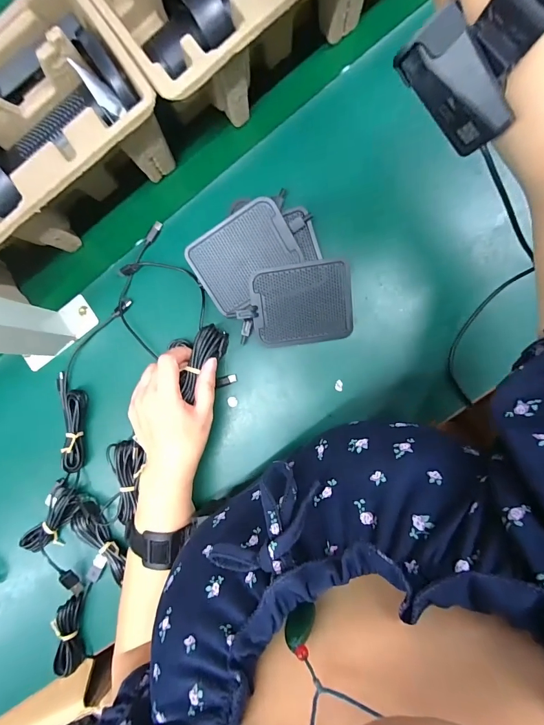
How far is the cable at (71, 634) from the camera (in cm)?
41.8
